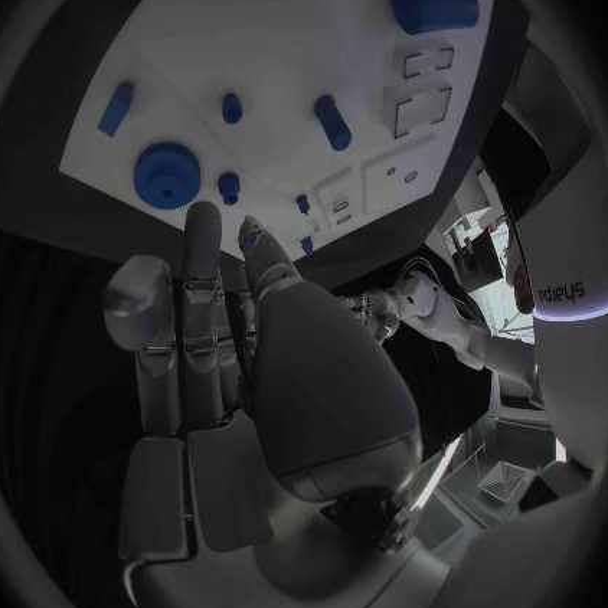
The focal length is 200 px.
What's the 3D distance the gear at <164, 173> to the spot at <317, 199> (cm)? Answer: Just about 17.4 centimeters.
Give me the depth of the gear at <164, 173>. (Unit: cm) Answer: Roughly 10.4 centimeters from the viewpoint.
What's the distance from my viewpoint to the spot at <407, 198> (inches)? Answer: Estimated at 11.4 inches.
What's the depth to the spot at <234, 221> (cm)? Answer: I'd say 21.0 centimeters.
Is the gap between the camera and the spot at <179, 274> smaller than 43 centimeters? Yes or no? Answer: Yes
